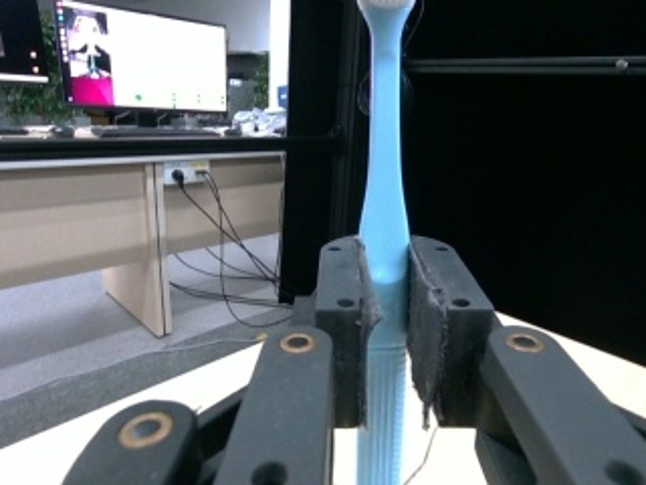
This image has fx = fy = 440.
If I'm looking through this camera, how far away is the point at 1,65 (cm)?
152.0

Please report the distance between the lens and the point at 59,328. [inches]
70.7

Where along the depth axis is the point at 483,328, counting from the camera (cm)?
7.5

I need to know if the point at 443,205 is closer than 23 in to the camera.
No

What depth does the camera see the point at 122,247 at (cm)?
148.7

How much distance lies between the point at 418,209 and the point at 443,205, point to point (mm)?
83

